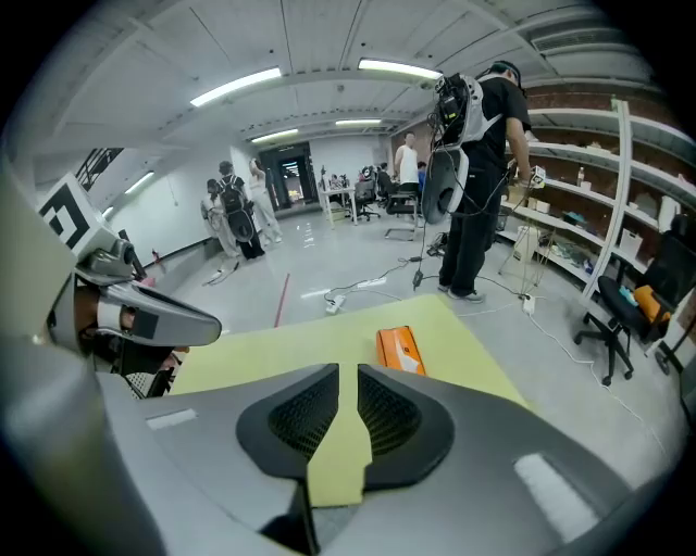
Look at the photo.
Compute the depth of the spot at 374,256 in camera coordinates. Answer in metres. Somewhere near 1.892 metres.
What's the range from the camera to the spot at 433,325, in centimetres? Roughly 46.7 centimetres.
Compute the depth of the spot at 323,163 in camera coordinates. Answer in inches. It's 171.3 inches away.
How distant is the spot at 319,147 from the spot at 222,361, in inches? My estimate is 224.9 inches.
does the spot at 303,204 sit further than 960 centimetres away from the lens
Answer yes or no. no
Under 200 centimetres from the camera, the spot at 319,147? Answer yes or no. no
